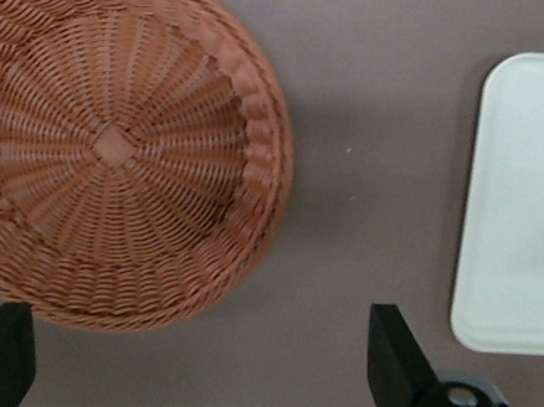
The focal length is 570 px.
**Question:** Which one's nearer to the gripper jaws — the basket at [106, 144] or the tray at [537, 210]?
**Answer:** The basket.

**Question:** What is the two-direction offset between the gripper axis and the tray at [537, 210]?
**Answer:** 10.4 inches to the right and 2.8 inches down.

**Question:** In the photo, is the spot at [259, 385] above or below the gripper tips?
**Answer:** Below.

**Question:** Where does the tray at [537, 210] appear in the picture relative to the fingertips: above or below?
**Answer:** Above.

